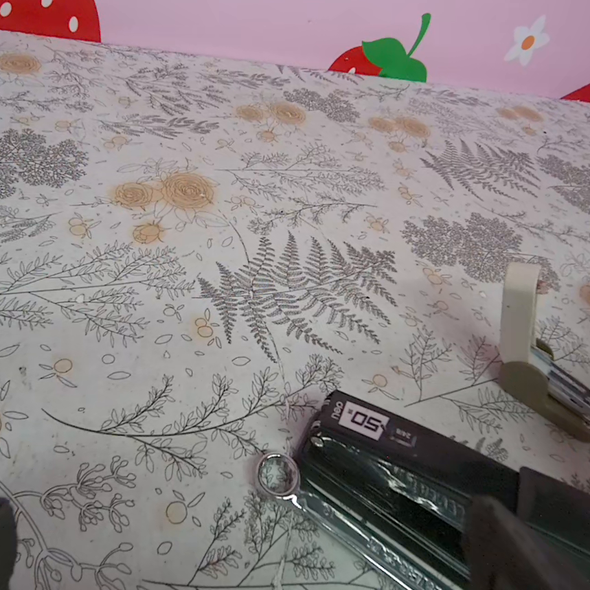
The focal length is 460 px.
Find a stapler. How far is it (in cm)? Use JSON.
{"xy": [535, 380], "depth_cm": 27.1}
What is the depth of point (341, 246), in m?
0.347
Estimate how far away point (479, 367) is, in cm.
29.5
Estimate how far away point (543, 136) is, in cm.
56.7
